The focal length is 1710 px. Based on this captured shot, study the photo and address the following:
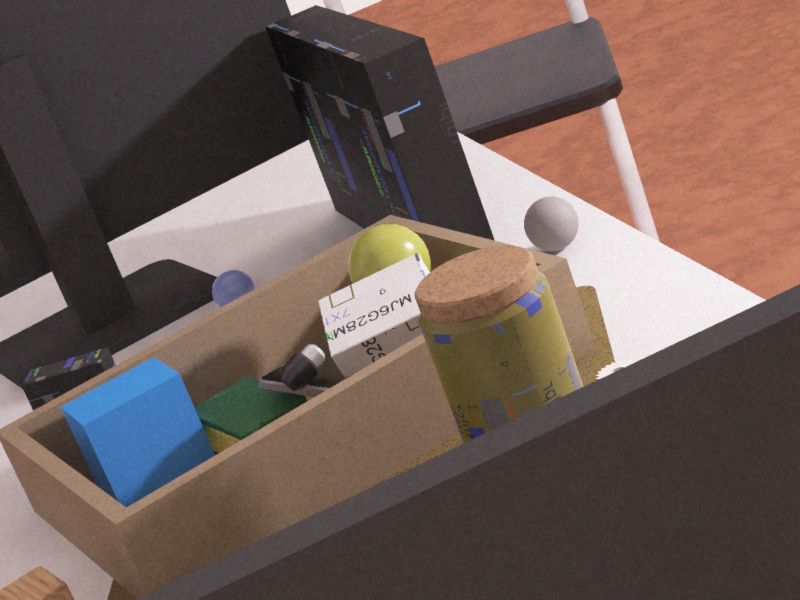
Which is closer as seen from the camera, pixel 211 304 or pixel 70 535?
pixel 70 535

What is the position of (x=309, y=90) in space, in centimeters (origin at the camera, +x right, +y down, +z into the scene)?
(-8.7, -20.2, 164.7)

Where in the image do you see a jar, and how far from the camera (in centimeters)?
(494, 337), 106.4 centimeters

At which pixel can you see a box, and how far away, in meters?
(373,315), 1.275 meters

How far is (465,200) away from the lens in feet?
4.88

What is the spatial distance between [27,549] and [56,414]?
4.23 inches

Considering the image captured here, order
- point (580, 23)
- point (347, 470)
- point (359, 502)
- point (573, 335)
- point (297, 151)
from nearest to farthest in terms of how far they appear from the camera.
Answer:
1. point (359, 502)
2. point (347, 470)
3. point (573, 335)
4. point (297, 151)
5. point (580, 23)

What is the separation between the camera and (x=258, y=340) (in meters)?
1.41

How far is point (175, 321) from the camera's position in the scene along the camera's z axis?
163.8 cm

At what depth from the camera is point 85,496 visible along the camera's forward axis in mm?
1157

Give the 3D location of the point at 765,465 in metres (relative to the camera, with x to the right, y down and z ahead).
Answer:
(0.137, 0.062, 0.642)

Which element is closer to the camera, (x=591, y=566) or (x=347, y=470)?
(x=591, y=566)

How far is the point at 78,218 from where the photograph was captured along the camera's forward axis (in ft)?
5.35

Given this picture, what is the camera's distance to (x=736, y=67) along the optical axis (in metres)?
3.84

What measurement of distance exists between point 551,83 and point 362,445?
1.47 m

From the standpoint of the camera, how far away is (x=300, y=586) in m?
0.60

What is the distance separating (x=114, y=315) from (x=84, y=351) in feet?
0.20

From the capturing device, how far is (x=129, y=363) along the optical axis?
1358 millimetres

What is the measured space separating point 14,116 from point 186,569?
1.994ft
